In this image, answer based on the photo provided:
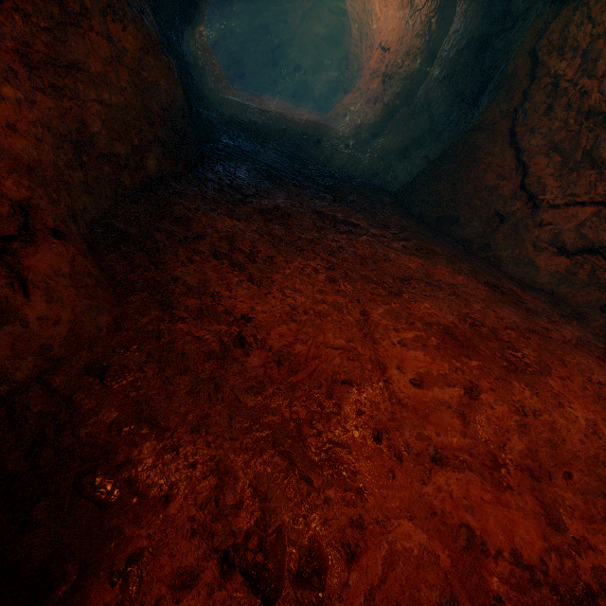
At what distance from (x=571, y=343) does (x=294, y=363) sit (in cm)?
258

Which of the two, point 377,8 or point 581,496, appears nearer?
point 581,496

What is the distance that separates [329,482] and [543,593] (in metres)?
0.93

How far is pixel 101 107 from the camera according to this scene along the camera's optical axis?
223cm

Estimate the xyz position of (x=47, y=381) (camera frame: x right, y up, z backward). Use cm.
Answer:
(-105, -32, -125)

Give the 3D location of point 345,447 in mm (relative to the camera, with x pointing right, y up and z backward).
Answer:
(200, -686, -1438)

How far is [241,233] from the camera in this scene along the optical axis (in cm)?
268

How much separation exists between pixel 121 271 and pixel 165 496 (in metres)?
1.25

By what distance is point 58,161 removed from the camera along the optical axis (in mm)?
1828

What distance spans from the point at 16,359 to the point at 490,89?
6.51 m

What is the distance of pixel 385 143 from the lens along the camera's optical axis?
7090 mm

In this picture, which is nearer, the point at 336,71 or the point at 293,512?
the point at 293,512

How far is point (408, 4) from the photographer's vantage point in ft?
26.7

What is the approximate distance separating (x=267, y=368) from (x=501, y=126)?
5.11 meters

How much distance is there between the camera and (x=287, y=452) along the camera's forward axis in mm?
1338

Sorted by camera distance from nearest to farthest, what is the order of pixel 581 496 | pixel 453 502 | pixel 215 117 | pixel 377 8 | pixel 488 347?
pixel 453 502, pixel 581 496, pixel 488 347, pixel 215 117, pixel 377 8

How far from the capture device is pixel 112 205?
2.34 metres

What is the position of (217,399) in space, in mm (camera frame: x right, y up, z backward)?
(-401, -450, -1419)

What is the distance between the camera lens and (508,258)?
393 cm

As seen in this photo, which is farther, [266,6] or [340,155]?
[266,6]

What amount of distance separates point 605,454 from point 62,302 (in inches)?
116

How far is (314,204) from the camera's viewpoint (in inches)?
152

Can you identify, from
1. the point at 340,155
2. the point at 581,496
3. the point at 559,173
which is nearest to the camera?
the point at 581,496
